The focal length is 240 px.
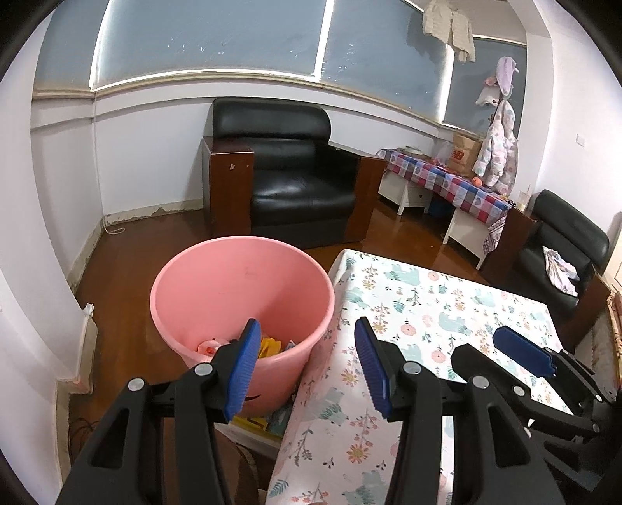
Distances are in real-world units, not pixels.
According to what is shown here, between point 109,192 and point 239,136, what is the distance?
3.348 feet

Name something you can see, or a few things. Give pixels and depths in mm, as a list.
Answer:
- black armchair (288, 183): 1172 mm
- pink bucket (241, 288): 399 mm
- floral cloth (428, 311): 335 mm
- checked cloth (447, 183): 1505 mm

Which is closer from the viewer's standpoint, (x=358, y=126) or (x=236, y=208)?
(x=236, y=208)

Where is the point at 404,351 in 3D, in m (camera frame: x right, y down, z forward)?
(0.118, 0.110, 0.270)

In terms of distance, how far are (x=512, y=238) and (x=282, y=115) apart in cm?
166.9

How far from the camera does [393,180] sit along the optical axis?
202.2 centimetres

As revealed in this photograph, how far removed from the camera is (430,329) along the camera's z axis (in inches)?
12.03

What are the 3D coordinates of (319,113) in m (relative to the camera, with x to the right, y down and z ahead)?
(0.069, -1.053, 1.442)

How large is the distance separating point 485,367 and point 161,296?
0.317 m

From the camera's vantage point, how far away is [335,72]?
1.385 metres

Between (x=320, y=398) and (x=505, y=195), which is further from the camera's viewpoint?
(x=505, y=195)

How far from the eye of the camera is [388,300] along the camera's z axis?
34.5 cm

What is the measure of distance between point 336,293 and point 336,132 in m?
1.766

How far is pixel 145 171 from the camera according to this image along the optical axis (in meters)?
1.262

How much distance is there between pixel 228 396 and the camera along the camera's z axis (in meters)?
0.067

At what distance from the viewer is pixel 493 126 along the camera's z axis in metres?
1.225

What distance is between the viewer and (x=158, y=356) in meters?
0.667

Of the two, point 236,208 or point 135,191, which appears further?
point 135,191
